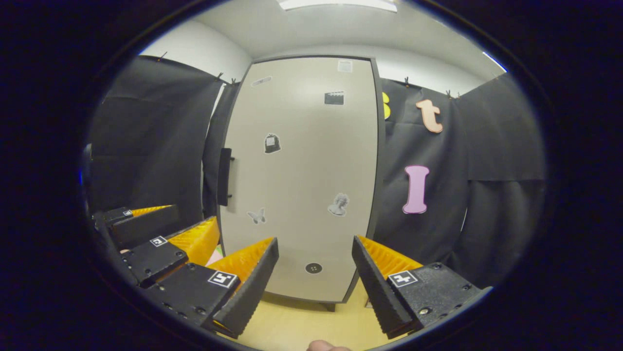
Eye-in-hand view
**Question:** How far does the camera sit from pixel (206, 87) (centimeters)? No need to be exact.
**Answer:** 73

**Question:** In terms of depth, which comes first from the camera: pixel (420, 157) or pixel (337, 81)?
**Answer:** pixel (337, 81)

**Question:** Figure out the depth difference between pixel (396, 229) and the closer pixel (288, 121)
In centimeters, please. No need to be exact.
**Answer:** 36

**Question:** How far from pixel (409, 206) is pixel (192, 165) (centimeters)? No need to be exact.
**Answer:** 126

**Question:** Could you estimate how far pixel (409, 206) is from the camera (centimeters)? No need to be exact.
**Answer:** 67

